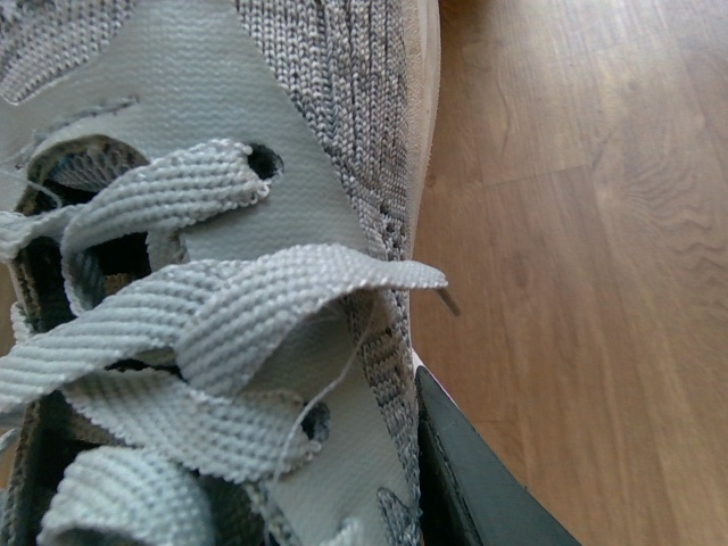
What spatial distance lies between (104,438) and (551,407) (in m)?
0.44

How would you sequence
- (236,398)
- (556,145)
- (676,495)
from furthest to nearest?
(556,145) → (676,495) → (236,398)

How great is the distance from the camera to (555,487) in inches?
15.95

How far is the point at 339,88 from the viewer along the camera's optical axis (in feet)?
0.23

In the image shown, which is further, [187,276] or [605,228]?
[605,228]

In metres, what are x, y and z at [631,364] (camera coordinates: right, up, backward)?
(0.248, -0.080, -0.416)

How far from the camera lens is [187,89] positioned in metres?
0.06

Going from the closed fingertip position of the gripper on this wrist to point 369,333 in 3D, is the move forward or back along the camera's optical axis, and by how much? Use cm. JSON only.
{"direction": "back", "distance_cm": 3.3}

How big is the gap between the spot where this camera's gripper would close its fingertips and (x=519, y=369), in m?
0.38

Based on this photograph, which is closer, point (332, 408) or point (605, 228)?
point (332, 408)

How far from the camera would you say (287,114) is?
0.216 ft

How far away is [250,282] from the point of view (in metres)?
0.06

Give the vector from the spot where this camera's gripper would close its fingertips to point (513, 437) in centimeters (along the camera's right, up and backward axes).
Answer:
(13.5, -12.9, -33.0)

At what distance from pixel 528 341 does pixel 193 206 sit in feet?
1.45

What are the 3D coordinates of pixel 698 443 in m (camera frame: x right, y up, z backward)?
(0.282, -0.139, -0.378)

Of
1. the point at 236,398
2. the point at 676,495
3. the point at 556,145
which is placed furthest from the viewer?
the point at 556,145

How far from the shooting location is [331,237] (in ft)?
0.22

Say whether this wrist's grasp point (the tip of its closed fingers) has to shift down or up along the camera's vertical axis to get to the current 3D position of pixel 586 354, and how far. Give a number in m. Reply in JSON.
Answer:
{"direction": "down", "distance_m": 0.050}

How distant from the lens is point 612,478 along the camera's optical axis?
392 millimetres

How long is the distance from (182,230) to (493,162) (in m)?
0.51

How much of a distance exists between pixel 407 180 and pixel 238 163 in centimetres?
3.5

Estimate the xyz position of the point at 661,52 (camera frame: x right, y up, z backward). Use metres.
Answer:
(0.321, 0.244, -0.484)

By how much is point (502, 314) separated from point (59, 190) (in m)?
0.45

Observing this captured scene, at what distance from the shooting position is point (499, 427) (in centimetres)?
43.7

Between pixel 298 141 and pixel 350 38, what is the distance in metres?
0.02

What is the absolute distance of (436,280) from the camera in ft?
0.23

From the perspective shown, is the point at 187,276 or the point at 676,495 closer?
the point at 187,276
